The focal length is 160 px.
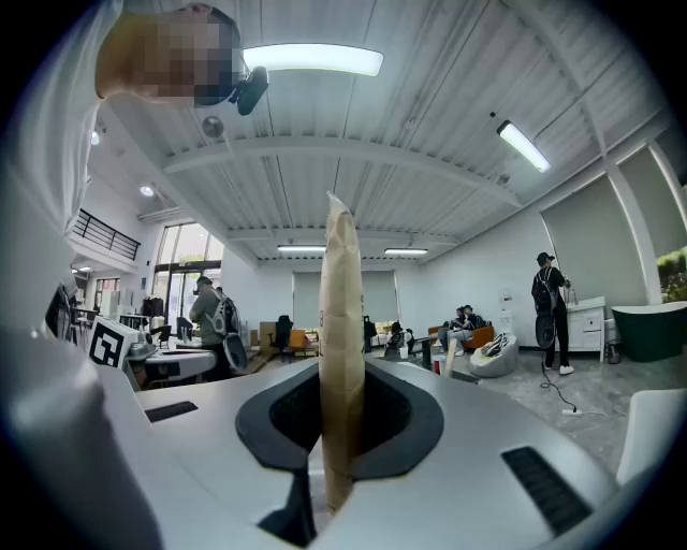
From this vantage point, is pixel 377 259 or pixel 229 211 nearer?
pixel 229 211

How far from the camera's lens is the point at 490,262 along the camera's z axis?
2.968 meters

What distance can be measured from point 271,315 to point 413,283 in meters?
4.837

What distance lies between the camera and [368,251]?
477.6 cm

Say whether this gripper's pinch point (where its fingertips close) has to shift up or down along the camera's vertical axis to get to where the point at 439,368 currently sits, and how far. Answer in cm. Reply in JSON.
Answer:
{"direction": "down", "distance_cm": 49.0}

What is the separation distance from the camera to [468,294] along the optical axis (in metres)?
3.559

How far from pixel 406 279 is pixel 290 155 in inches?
200.93

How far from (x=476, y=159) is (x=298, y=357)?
17.627 ft

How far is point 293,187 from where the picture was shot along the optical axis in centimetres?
209.6

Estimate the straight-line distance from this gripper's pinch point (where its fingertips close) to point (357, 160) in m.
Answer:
2.193

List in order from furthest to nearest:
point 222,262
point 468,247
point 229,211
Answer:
point 222,262 → point 468,247 → point 229,211

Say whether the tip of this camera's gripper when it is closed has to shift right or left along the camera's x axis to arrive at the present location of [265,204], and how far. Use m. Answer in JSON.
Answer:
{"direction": "left", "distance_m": 1.270}

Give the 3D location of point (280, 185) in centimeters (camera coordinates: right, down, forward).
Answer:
(-88.6, -129.7, 201.5)

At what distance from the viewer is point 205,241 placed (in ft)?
15.808

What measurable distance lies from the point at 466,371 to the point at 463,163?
10.546 feet

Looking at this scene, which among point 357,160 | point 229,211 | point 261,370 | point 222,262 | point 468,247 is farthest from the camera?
point 222,262

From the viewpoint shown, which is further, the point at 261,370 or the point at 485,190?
the point at 261,370

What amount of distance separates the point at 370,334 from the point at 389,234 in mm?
2892

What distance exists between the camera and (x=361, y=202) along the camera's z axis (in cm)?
252.5

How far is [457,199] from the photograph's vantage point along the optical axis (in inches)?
92.12

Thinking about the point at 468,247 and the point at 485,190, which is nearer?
the point at 485,190

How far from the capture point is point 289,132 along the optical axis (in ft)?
4.207

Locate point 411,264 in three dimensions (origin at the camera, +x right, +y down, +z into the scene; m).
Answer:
(2.472, -0.463, 5.636)

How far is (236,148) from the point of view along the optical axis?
1186mm

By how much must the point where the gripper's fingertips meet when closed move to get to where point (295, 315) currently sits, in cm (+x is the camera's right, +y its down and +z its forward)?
(-145.4, 109.7, 464.1)

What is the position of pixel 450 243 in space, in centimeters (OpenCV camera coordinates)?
(275.7, -88.6, 371.2)

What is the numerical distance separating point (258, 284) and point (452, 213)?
5.397m
